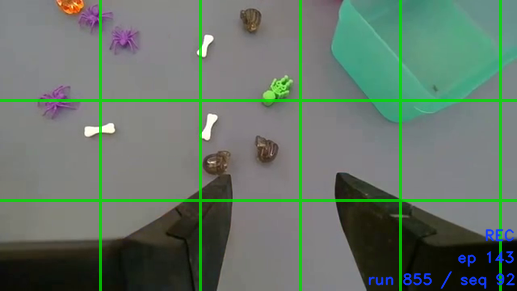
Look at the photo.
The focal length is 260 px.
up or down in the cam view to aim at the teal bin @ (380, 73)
Up

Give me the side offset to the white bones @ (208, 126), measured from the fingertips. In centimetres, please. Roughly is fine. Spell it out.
Left by five centimetres

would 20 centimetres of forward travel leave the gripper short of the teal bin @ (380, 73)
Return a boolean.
False

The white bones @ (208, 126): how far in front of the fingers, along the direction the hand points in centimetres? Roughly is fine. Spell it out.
Thirteen centimetres

